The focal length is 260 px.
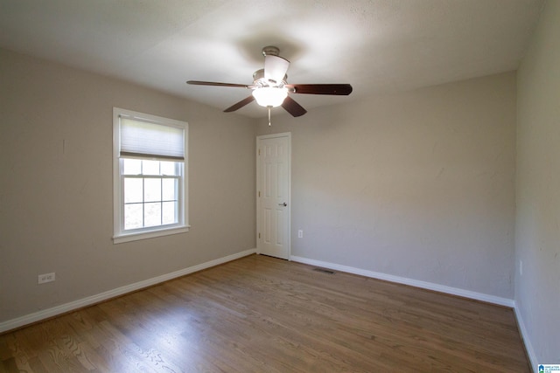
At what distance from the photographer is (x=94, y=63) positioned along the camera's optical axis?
99.7 inches

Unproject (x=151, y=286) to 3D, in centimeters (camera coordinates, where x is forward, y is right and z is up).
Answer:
(325, -163, -127)

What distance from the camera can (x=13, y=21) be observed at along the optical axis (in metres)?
1.87

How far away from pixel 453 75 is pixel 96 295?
15.0 ft

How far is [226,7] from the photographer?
67.1 inches

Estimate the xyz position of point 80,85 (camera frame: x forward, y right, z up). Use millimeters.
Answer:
(2676, -2081, 1061)

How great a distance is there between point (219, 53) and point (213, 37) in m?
0.26

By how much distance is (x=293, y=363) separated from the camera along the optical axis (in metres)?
1.87

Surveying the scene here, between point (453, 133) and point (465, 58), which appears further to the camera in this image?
point (453, 133)

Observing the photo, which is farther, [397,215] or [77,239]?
[397,215]

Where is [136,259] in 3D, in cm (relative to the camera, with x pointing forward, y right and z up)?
(315, -176, -89)

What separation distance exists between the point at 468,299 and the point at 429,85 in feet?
8.23

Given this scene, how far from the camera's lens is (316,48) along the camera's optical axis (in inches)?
87.4

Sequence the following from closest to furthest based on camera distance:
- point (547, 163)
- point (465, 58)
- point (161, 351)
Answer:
point (547, 163) → point (161, 351) → point (465, 58)

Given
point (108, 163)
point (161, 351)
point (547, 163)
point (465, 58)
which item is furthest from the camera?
point (108, 163)

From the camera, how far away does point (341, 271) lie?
380 cm

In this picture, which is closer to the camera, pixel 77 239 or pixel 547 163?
pixel 547 163

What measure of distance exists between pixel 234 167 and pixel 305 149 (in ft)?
4.08

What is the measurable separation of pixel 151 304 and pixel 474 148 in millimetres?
3952

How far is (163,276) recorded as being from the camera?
3398 millimetres

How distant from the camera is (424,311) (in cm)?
263

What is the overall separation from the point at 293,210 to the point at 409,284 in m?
1.97

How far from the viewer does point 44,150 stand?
96.5 inches
